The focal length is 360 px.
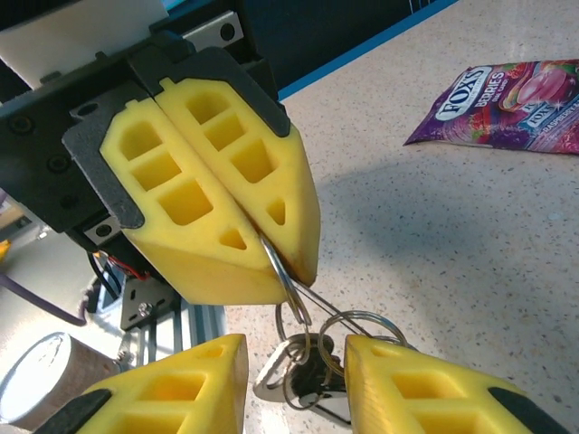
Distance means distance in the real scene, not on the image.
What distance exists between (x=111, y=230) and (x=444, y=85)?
1.463 ft

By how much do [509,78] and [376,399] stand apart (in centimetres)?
40.4

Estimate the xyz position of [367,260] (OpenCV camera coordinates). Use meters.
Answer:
(0.068, 0.036, 0.314)

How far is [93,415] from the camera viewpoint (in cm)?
5.7

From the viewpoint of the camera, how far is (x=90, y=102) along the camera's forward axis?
4.02 inches

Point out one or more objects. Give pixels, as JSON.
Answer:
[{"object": "keyring", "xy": [288, 370]}]

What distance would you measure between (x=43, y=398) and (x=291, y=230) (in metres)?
0.297

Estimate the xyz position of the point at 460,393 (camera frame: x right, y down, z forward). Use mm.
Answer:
(30, 31, 62)

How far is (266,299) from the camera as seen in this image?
0.087 meters

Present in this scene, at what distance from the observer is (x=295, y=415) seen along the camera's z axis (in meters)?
0.248

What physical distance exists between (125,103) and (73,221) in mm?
54

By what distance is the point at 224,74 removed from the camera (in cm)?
10.1

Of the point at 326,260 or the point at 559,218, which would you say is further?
the point at 326,260

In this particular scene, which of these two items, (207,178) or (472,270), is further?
(472,270)

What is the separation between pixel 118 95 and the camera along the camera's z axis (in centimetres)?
10.1

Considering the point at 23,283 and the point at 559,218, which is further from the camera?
the point at 23,283

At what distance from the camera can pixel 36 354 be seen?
1.020ft

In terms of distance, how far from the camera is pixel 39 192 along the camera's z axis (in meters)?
0.113
